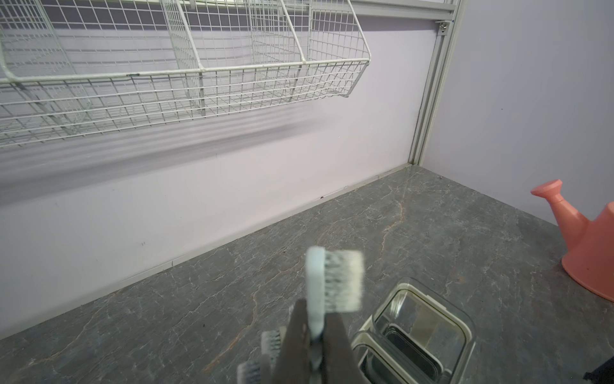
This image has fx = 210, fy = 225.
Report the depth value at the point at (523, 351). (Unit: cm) around 28 cm
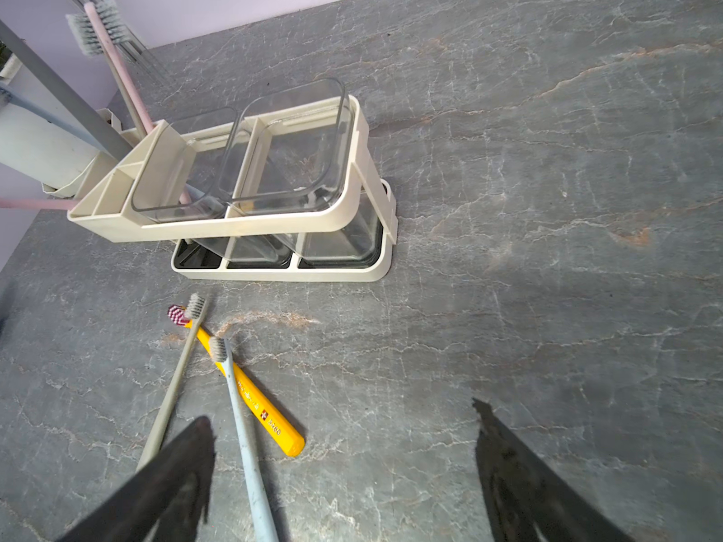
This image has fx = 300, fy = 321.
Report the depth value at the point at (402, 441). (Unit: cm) around 20 cm
